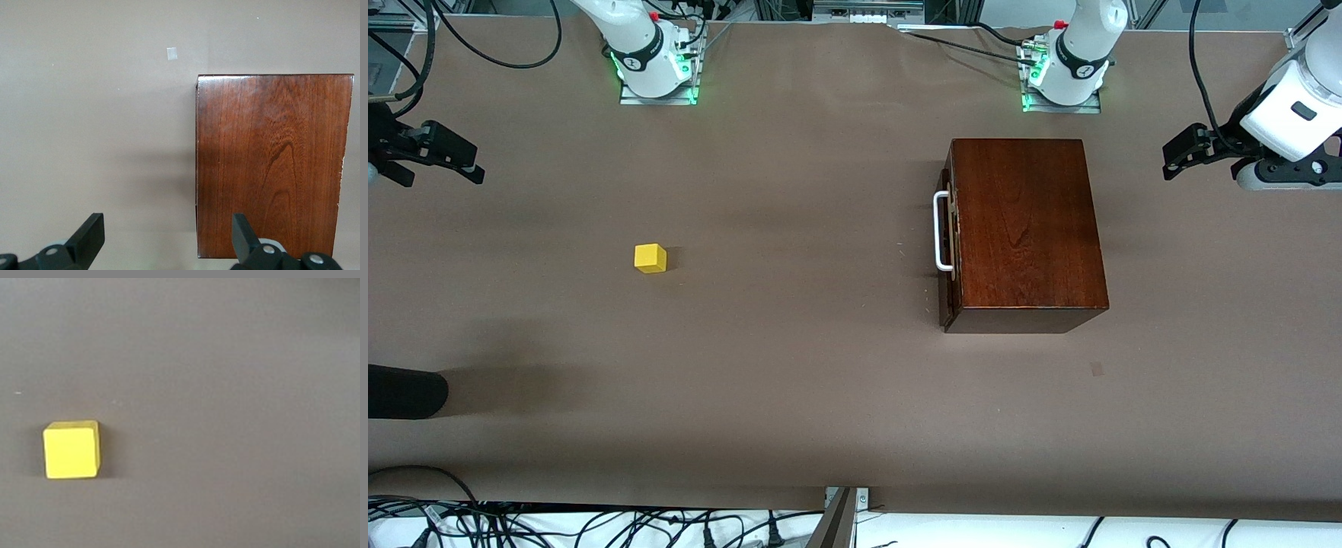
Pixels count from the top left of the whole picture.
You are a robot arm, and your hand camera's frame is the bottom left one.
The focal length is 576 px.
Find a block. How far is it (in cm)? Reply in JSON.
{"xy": [73, 451], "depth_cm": 55.6}
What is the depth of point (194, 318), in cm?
59.4
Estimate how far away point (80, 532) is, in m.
0.625
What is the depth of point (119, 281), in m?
0.591
